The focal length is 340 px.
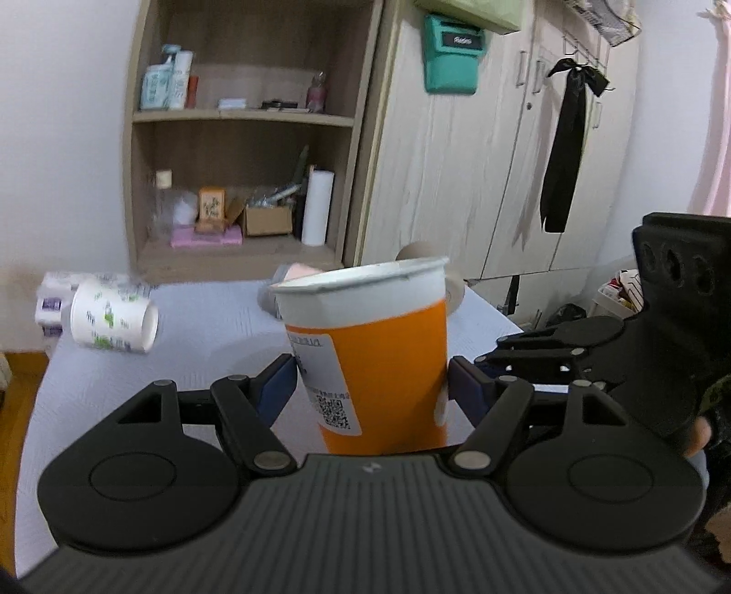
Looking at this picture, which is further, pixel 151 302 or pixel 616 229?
pixel 616 229

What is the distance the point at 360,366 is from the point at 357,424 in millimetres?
27

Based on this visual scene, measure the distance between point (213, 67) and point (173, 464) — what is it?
0.944 m

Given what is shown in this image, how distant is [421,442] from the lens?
0.436ft

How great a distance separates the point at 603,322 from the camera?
0.550ft

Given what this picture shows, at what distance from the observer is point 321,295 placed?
0.124 m

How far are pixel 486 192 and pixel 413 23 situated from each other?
445 millimetres

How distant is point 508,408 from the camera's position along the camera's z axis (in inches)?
3.14

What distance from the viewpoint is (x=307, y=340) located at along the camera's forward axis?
132 mm

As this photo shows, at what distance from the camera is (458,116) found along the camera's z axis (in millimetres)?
674

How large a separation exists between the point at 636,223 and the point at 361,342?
4.864 feet

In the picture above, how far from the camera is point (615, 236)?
3.848 ft

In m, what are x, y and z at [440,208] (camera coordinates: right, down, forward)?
(0.163, -0.171, 0.769)

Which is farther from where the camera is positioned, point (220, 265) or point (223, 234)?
point (223, 234)

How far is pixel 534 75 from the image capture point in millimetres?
690

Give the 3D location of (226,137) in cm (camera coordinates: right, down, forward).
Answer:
(-38.1, -38.5, 79.1)

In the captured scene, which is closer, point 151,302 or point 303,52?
point 151,302

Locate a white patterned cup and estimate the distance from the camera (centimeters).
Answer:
[113, 317], 24.5 centimeters
